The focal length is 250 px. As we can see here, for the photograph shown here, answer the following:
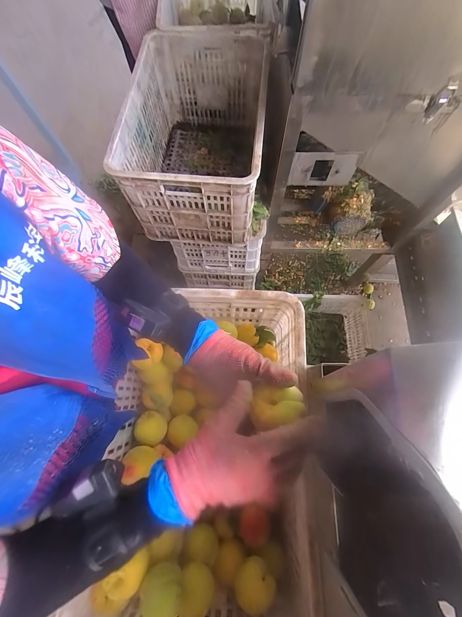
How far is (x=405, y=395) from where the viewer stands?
0.517 feet

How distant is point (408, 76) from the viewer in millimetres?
773

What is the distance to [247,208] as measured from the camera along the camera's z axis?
652 mm

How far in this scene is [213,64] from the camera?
76.2 centimetres

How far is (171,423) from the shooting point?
581 millimetres

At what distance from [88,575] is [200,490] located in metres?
0.133

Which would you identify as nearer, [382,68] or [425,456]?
[425,456]

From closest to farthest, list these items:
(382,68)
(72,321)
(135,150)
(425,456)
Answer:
(425,456) < (72,321) < (135,150) < (382,68)

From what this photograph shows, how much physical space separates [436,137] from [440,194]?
0.698ft

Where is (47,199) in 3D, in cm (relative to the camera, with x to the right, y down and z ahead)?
(-16.2, -9.6, 22.4)

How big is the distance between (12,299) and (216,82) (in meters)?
0.947

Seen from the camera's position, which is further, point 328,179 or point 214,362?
point 328,179

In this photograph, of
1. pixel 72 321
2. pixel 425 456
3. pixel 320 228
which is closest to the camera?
pixel 425 456

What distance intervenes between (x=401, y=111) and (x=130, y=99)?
0.660 m

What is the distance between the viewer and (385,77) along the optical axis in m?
0.788

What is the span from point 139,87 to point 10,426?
811 mm

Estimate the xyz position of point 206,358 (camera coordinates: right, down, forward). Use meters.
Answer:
(-0.031, 0.063, 0.320)

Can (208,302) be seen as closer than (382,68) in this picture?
Yes

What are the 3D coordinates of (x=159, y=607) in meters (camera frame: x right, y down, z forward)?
(-0.099, 0.415, 0.351)

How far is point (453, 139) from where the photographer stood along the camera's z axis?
697mm

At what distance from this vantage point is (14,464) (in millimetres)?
197

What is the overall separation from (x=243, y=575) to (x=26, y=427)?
1.456 feet

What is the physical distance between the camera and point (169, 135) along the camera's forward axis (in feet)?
3.037
